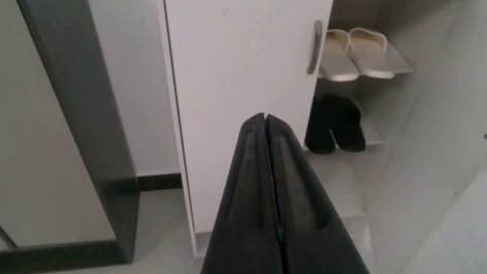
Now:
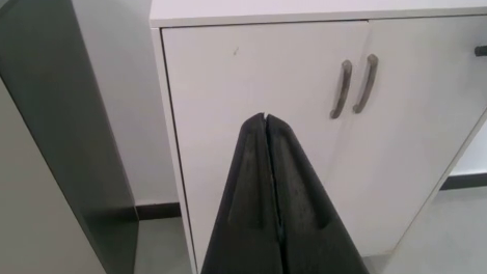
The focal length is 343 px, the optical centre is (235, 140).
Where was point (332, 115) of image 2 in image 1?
[308, 71]
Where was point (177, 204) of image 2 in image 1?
[176, 174]
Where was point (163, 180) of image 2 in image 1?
[163, 151]
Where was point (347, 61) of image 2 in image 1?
[318, 21]
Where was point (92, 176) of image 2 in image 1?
[101, 137]
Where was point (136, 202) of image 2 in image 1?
[137, 173]
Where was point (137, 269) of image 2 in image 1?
[139, 234]
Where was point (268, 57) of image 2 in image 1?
[252, 17]
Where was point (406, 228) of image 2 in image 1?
[382, 187]
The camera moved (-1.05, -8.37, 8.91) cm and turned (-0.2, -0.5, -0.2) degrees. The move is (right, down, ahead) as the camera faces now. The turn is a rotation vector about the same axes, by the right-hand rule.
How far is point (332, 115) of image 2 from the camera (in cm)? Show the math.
In image 1: (308, 71)
Lens distortion: small
With the camera's turn undone = (308, 71) rotated by (0.2, 0.5, 0.2) degrees = (311, 70)
Shift in y = 70 - 115 = -45 px
Pixels from centre = 70 - 140 = -70 px
Depth = (focal length · move down - pixels from centre · move ahead) / shift = (343 · (-8.37) - (-70) · 8.91) / (-45) = (-2870.91 - (-623.7)) / (-45) = -2247.21 / (-45) = 49.9 cm
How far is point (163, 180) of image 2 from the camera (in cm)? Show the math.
In image 1: (163, 151)
Lens distortion: small
With the camera's turn undone = (163, 151) rotated by (0.2, 0.5, 0.2) degrees = (166, 150)
Shift in y = 150 - 180 = -30 px
Pixels from centre = 150 - 140 = 10 px
Depth = (focal length · move down - pixels from centre · move ahead) / shift = (343 · (-8.37) - 10 · 8.91) / (-30) = (-2870.91 - 89.1) / (-30) = -2960.01 / (-30) = 98.7 cm
